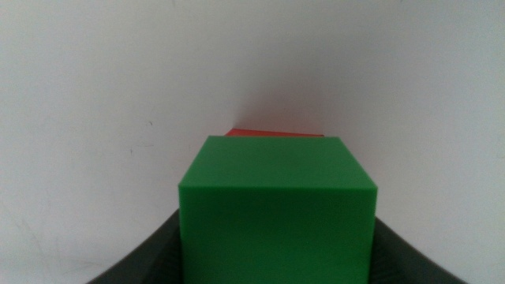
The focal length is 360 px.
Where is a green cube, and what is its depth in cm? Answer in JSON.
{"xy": [275, 213], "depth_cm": 9.7}
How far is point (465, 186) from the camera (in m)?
0.186
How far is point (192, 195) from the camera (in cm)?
9.6
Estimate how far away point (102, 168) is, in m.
0.198
